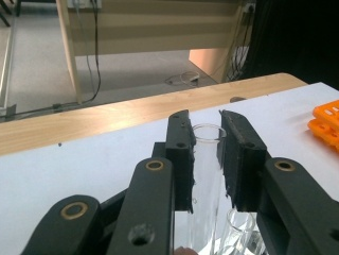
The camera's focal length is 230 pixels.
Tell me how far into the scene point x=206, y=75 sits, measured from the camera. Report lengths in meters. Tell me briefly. Around 2.05 m.
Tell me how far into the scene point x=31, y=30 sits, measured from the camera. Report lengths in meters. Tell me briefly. Around 2.70 m.
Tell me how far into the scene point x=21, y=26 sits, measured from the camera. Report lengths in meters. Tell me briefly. Around 2.75 m.
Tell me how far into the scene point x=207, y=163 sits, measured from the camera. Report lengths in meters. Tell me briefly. Around 0.09 m.
